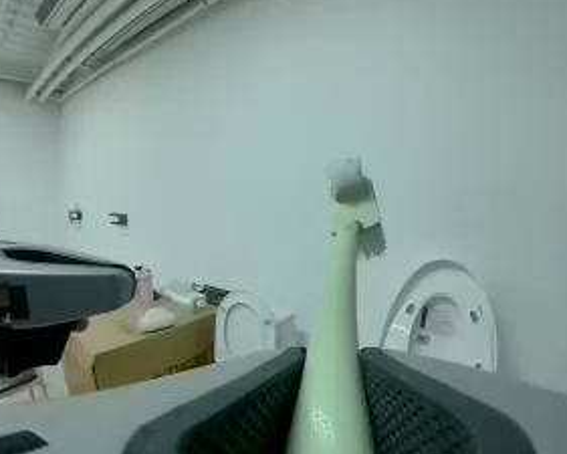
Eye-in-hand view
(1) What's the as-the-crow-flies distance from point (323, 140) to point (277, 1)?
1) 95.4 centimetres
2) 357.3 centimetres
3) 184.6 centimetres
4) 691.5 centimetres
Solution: 1
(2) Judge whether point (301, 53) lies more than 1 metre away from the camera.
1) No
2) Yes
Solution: 2
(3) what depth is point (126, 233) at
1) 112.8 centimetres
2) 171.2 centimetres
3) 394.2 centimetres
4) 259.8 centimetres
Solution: 4
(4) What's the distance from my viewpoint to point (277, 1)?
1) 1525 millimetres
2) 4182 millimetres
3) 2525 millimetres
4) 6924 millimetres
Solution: 1
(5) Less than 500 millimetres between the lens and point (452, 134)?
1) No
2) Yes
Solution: 1
